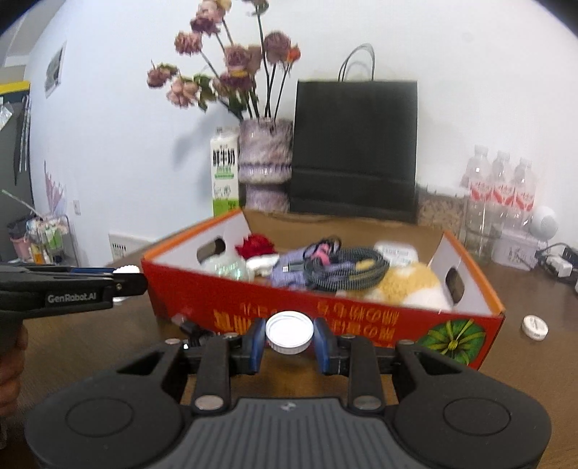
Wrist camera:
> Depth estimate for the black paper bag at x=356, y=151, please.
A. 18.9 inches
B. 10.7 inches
A
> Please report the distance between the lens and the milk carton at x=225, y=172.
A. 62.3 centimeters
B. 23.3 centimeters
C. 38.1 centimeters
A
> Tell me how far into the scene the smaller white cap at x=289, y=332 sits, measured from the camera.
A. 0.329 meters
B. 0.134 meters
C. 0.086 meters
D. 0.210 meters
B
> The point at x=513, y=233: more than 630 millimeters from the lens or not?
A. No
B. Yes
A
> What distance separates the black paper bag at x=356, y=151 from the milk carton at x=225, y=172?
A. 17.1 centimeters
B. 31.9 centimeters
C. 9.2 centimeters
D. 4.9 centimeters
B
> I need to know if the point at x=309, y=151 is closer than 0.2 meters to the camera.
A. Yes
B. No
B
